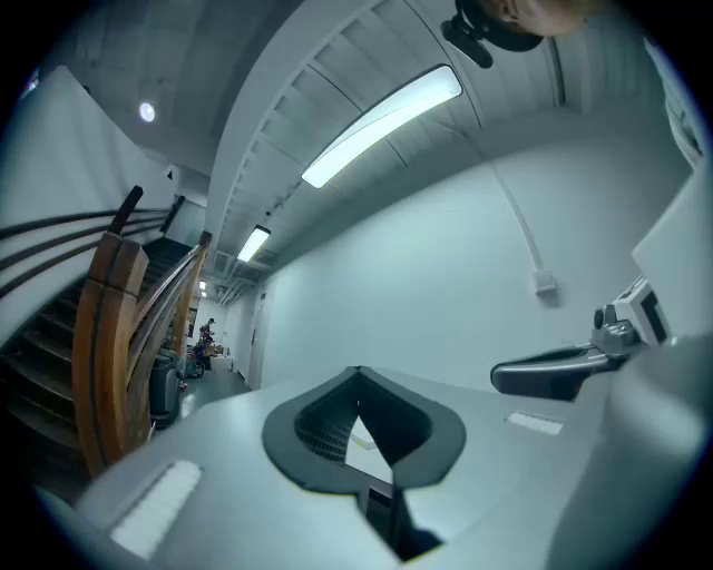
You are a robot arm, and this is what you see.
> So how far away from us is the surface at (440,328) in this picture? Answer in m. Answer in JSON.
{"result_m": 0.79}
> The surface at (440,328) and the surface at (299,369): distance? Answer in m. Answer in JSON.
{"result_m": 1.44}
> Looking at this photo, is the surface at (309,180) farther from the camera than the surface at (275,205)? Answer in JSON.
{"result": false}
